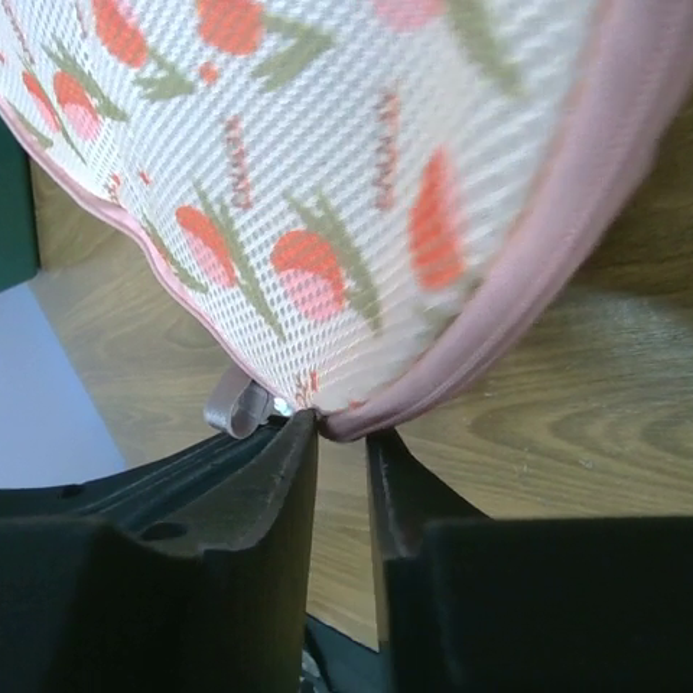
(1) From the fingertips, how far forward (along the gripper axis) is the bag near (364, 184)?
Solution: 2.2cm.
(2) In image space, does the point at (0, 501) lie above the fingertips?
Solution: No.
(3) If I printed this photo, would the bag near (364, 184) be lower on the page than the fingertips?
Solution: No.
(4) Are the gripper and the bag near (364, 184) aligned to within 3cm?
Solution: No.
